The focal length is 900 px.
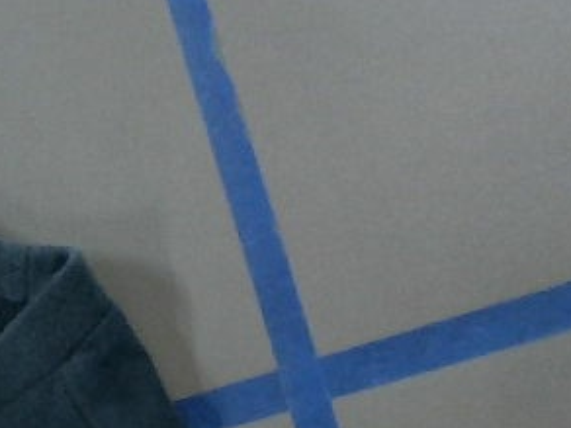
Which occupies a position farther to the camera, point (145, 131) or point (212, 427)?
point (145, 131)

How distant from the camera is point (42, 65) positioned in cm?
23.4

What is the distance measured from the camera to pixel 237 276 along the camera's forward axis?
0.691ft

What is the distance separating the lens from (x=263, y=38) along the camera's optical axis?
0.220 meters

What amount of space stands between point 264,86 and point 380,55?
0.093 feet

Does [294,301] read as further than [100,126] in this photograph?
No

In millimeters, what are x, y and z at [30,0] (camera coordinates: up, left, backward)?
(56, 67, -239)

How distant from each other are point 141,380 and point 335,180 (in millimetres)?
64

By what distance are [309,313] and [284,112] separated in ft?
0.158

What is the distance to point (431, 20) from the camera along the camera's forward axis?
8.18 inches

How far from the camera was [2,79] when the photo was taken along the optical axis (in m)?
0.236

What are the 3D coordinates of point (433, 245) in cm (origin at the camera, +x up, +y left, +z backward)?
(-0.7, -3.3, -20.0)

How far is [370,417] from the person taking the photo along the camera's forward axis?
19.6 centimetres

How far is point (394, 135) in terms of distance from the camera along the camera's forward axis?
0.207 meters

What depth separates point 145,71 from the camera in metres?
0.228

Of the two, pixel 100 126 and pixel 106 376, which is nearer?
pixel 106 376

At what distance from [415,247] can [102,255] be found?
75 mm

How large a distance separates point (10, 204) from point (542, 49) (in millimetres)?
133

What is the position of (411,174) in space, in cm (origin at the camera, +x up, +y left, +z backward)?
(0.9, -2.8, -20.4)

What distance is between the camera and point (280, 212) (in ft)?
0.695

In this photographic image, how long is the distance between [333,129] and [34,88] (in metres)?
0.080
